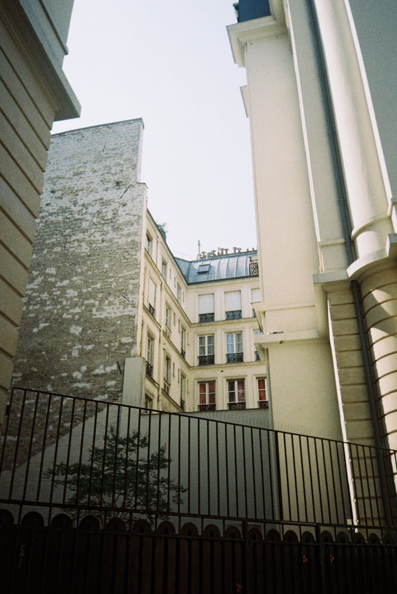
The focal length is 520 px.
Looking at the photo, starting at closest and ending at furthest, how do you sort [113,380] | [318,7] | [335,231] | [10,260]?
[10,260]
[335,231]
[318,7]
[113,380]

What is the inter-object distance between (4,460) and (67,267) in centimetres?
896

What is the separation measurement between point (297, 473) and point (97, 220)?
1773cm

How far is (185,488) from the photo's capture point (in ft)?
51.1

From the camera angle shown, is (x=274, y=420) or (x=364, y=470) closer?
(x=364, y=470)

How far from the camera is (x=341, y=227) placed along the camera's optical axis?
1080 cm

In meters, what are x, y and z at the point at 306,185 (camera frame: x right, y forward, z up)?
(2.98, 14.40, 3.06)

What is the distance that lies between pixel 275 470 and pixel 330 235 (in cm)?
552

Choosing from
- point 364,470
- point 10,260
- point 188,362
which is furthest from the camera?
point 188,362

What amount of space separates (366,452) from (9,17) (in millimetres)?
8279

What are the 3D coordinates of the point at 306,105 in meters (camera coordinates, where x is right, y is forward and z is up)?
(2.58, 12.48, 4.56)

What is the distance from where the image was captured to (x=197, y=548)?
231 inches

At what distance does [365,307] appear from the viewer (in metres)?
9.55

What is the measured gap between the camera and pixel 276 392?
1223cm

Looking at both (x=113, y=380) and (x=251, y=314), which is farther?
(x=251, y=314)

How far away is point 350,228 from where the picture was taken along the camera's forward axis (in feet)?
35.2

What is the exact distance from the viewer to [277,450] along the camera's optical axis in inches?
278

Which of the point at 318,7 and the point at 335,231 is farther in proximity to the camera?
the point at 318,7

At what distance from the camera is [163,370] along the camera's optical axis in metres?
27.1

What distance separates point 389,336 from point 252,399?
2237 centimetres

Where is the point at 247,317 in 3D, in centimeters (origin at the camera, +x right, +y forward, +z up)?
(312, 3328, -128)

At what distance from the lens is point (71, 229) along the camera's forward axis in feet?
84.1

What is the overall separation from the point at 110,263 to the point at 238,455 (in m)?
11.7
